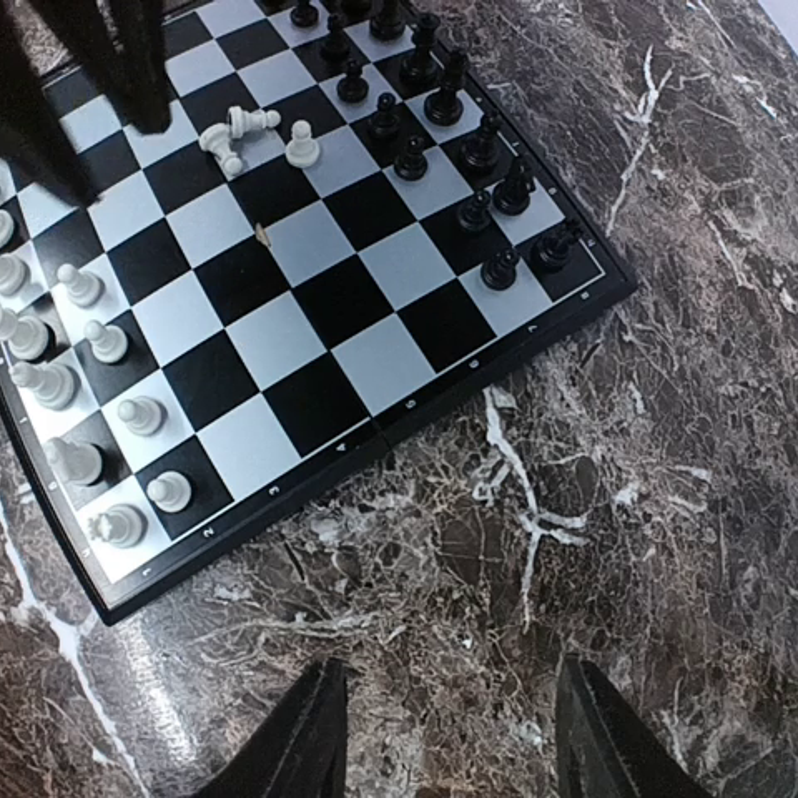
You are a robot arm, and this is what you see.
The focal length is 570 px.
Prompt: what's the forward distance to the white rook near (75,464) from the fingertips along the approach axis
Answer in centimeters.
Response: 9.4

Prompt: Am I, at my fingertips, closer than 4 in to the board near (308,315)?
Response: No.

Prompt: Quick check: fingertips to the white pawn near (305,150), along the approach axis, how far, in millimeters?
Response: 197

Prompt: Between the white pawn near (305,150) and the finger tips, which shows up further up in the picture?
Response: The white pawn near (305,150).

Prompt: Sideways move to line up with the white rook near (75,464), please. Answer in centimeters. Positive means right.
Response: -14.3

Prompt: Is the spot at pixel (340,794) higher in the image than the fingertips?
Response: No.

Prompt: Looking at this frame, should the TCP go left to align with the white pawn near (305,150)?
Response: Yes.

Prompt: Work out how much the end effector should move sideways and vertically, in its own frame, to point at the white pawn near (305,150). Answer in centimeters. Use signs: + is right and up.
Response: -6.6, 8.7

